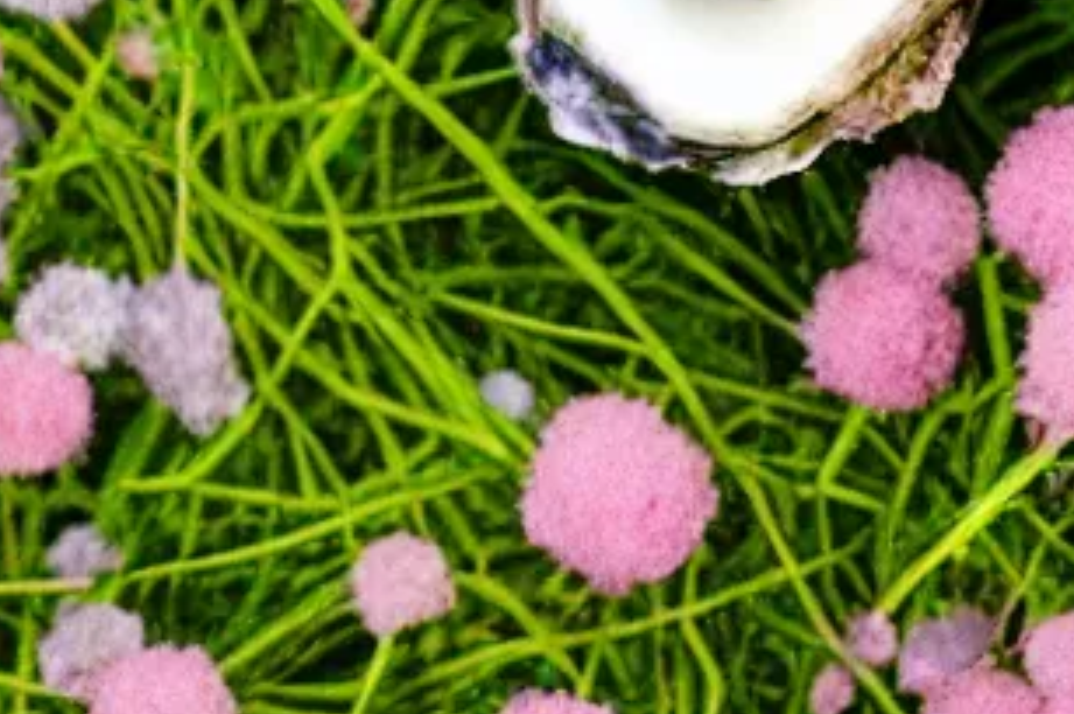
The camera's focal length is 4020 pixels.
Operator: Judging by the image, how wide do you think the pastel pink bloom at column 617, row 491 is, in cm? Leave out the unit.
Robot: 1.9
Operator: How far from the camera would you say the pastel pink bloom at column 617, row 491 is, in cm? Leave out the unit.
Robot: 39.4
